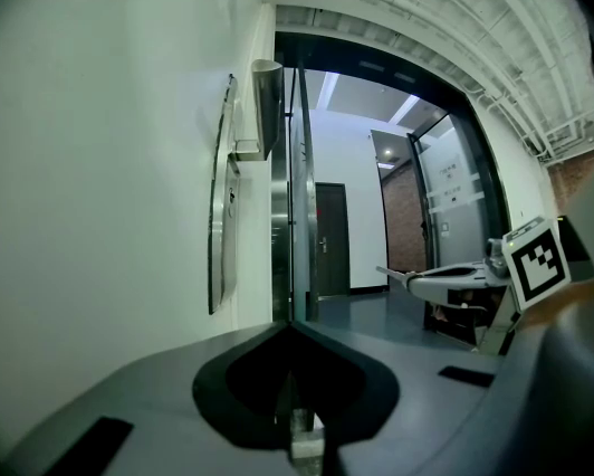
range pixel [384, 311] to the plate at [223, 211]: 2.59 m
nearest pick (pixel [342, 244], the plate at [223, 211]): the plate at [223, 211]
depth reading for pixel [180, 286]: 0.11 m
distance camera to pixel [410, 250]: 3.41 m
real distance pixel [342, 244] to pixel [410, 250]: 1.68 m
distance between pixel [180, 286] and pixel [251, 200]: 0.19 m
pixel [251, 200] z-depth: 0.27 m
pixel [174, 164] depth (from camera): 0.10 m
